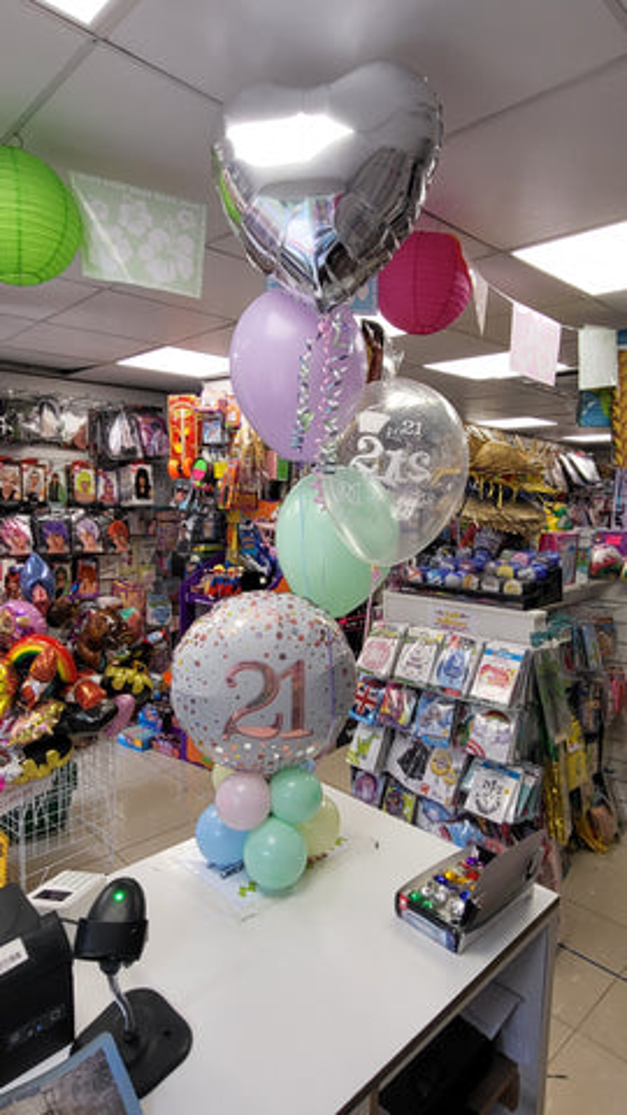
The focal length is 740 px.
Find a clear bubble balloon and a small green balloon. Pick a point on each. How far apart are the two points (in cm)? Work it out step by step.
Clear bubble balloon: pixel (400, 468), depth ≈ 135.0 cm
Small green balloon: pixel (319, 554), depth ≈ 140.3 cm
Difference across the image ≈ 21.5 cm
Depth difference = 140.3 - 135.0 = 5.3 cm
Total distance = √(difference across the image² + depth difference²) = √(21.5² + 5.3²) = 22.1 cm
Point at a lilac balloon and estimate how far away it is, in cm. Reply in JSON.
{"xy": [296, 372], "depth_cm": 134.2}
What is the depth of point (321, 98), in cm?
104.6
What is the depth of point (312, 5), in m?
1.122
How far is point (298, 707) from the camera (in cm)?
120.8
